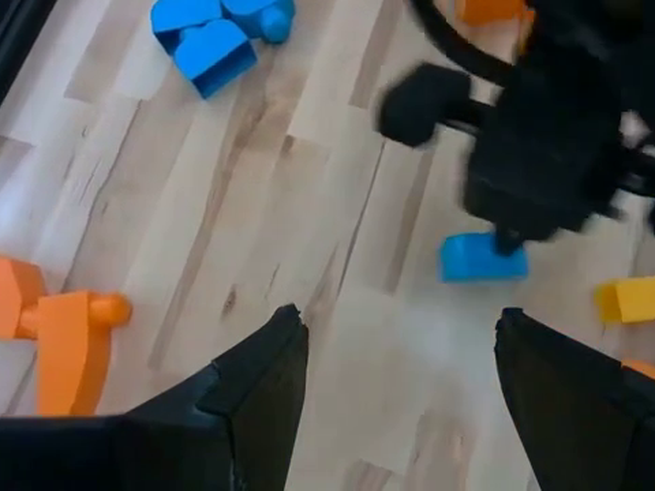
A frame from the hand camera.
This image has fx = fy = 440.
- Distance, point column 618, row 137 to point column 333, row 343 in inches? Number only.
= 9.7
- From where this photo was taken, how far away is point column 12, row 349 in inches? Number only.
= 14.9
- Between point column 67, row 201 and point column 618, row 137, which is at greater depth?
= point column 67, row 201
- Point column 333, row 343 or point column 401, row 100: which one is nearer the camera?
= point column 401, row 100
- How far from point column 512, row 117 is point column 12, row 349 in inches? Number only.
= 16.3
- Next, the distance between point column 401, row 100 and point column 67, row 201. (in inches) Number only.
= 12.6
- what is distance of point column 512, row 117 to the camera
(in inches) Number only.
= 7.0
